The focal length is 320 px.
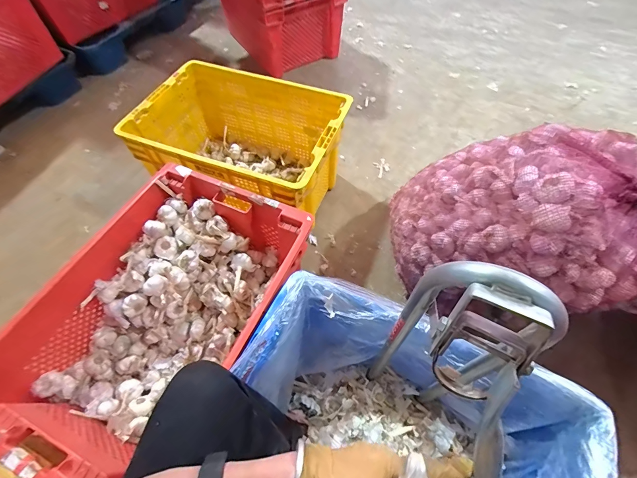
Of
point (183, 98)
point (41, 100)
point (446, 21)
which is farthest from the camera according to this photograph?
point (446, 21)

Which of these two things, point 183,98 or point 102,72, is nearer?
point 183,98

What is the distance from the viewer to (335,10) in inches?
58.58

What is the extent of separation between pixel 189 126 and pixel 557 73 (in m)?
1.814

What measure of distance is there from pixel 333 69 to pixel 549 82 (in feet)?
3.541

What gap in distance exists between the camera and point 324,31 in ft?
5.064

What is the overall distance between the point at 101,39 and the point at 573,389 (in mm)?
2065

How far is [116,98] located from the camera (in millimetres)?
1455

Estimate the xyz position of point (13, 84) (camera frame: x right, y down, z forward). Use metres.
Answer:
(-1.207, -0.612, 1.255)

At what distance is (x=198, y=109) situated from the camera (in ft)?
3.759

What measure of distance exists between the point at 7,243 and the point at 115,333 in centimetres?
61.3

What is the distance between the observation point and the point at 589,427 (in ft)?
1.704

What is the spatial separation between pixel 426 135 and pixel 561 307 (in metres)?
1.209

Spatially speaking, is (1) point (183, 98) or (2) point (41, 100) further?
(2) point (41, 100)

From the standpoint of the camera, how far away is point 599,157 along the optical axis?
1.912ft

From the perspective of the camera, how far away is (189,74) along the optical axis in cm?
105.7

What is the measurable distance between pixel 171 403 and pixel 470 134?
58.44 inches

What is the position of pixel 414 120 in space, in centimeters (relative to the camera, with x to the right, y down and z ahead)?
(42.7, -52.5, 140.3)

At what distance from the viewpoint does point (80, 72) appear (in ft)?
4.656

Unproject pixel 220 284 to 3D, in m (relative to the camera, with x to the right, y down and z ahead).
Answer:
(-0.249, 0.117, 0.808)

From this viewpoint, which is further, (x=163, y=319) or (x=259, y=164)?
(x=259, y=164)

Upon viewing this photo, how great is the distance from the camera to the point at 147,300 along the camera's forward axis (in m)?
0.767

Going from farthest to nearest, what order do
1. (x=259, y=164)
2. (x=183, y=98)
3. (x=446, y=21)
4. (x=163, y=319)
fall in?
1. (x=446, y=21)
2. (x=259, y=164)
3. (x=183, y=98)
4. (x=163, y=319)
